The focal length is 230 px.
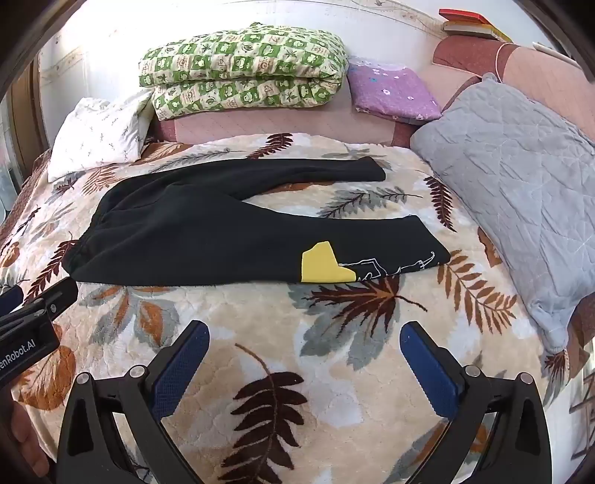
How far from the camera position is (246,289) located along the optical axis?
0.231 meters

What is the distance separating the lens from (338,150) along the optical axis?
51.0cm

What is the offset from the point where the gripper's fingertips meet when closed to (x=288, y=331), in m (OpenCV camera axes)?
(-0.015, 0.033, 0.073)

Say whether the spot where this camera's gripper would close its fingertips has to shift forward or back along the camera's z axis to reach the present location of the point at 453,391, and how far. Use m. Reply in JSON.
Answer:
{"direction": "back", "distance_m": 0.073}

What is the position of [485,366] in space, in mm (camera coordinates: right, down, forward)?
(195, 118, 165)

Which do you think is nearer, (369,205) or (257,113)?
(369,205)

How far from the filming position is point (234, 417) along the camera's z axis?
140 mm

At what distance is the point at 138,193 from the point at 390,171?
50.1 cm

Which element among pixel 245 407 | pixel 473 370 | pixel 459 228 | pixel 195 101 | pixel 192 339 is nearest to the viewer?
pixel 473 370

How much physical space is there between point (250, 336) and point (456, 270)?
27.7cm

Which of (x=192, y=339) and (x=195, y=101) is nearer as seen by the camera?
(x=192, y=339)

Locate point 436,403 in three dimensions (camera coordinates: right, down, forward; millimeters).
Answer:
(52, 57, 64)

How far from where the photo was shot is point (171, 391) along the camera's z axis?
6.2 centimetres

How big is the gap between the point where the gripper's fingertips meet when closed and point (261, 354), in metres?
0.081

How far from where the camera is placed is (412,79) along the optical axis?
0.502 meters

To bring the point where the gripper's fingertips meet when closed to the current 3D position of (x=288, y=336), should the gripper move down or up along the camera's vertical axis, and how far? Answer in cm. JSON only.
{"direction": "down", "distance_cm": 3.6}

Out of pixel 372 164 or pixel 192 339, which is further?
pixel 372 164

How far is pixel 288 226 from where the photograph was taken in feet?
0.944

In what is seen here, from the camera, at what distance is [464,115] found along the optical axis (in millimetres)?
386

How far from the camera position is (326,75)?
0.361 metres

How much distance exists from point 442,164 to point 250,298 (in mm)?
505

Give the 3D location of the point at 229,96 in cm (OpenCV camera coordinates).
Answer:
(-16.8, -36.1, 41.0)

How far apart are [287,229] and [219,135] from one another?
0.422 metres

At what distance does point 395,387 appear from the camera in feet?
0.533

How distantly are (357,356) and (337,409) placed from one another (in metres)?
0.052

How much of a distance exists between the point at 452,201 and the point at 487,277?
0.683 ft

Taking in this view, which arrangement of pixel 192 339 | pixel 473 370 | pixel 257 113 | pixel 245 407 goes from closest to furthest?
pixel 473 370 → pixel 192 339 → pixel 245 407 → pixel 257 113
